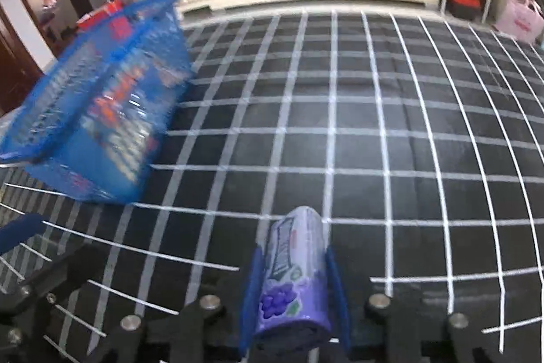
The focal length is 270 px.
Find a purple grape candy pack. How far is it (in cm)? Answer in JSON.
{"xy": [293, 312], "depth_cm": 8.0}
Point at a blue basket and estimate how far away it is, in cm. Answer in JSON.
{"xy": [88, 129], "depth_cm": 16.2}
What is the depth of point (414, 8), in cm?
124.3
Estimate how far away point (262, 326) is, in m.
0.080
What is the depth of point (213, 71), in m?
0.351
